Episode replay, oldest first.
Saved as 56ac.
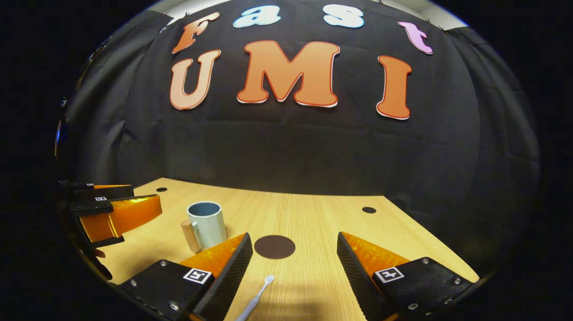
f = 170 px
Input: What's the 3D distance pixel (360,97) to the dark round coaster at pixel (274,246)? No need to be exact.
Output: My estimate is 59 cm.
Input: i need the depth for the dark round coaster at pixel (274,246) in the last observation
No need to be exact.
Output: Roughly 31 cm from the viewpoint.
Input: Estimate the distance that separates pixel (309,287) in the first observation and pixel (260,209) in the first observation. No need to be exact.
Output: The distance is about 32 cm.
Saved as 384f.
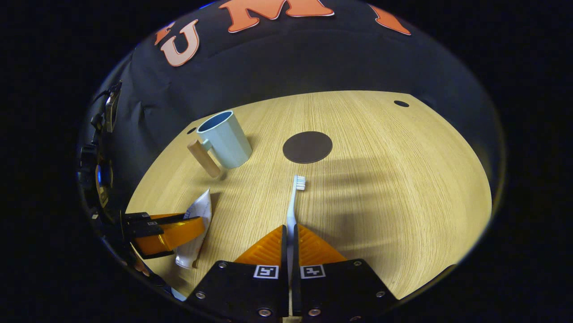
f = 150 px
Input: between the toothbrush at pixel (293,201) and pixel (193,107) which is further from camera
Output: The farther one is pixel (193,107).
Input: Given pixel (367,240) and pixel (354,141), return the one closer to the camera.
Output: It looks like pixel (367,240) is nearer.
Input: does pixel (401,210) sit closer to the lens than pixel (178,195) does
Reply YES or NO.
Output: YES
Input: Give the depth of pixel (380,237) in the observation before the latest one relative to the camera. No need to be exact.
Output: The depth is 32 cm.
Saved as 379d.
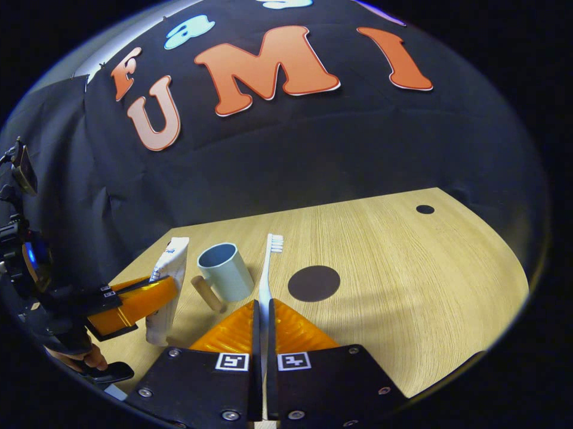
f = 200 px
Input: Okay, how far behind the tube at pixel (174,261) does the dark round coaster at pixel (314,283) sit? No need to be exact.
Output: 10 cm.
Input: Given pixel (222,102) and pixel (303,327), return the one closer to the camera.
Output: The closer one is pixel (303,327).
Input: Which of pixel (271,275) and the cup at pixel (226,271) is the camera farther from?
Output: Pixel (271,275), I'd say.
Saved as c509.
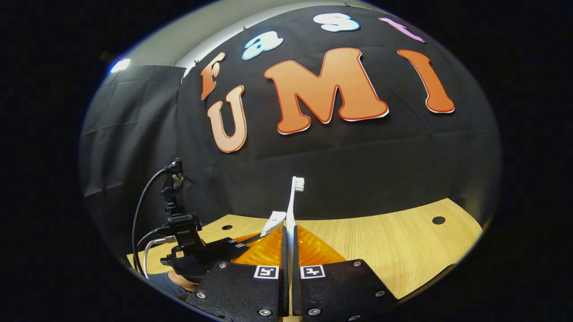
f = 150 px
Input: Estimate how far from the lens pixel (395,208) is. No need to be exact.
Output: Depth: 38 cm.
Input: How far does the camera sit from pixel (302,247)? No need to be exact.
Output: It's roughly 10 cm from the lens.
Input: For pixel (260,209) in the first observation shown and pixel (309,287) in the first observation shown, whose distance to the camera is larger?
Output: The more distant is pixel (260,209) in the first observation shown.
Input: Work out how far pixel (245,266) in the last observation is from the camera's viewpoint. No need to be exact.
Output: Looks like 6 cm.
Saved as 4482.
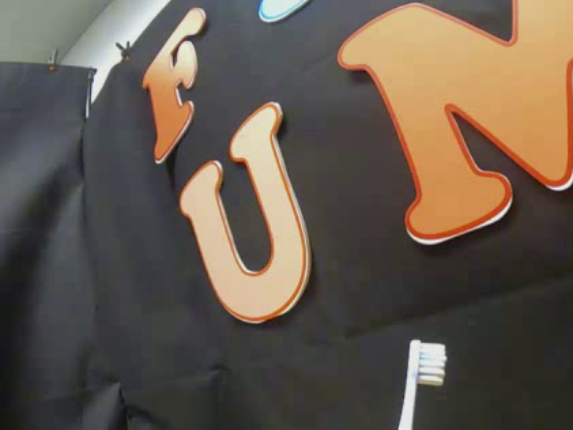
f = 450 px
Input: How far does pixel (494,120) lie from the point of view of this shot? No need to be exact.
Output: Around 39 cm.
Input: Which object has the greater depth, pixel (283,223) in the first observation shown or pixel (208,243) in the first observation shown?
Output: That would be pixel (283,223) in the first observation shown.
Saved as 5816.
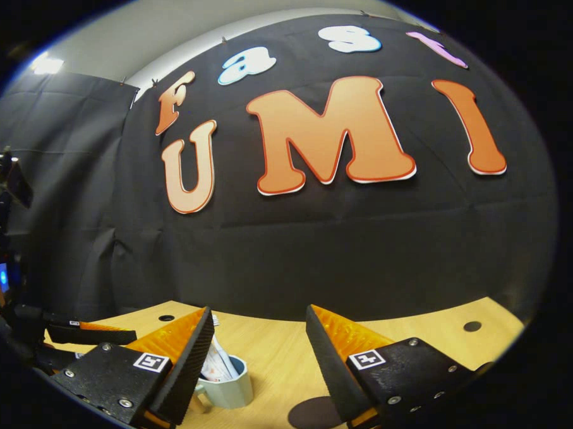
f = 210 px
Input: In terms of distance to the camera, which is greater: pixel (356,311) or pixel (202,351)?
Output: Pixel (356,311) is more distant.
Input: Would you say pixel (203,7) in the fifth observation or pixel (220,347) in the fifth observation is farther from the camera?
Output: Farther: pixel (203,7) in the fifth observation
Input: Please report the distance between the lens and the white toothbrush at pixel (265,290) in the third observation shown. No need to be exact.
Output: Close to 15 cm.
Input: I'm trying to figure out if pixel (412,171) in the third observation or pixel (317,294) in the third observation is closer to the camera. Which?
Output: Pixel (317,294) in the third observation sits closer.
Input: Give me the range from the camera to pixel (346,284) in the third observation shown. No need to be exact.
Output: I'd say 28 cm.
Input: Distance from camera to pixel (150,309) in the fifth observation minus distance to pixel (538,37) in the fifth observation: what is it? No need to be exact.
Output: by 50 cm
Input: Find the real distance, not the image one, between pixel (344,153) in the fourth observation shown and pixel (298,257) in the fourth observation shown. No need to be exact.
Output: I get 39 cm.
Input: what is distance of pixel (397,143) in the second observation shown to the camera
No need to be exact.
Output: I'd say 21 cm.
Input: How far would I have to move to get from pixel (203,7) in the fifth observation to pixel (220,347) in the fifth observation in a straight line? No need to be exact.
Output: It comes to 80 cm.
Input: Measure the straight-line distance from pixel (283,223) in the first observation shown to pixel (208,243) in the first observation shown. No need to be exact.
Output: 21 cm or so.
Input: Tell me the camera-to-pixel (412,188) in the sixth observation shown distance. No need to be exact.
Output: Depth: 36 cm.
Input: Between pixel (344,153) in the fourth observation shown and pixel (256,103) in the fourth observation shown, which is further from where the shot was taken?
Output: Pixel (256,103) in the fourth observation shown is further away.
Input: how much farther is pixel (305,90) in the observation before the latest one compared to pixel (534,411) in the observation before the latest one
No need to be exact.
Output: 24 cm.
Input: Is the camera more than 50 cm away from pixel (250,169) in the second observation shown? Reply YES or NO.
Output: NO
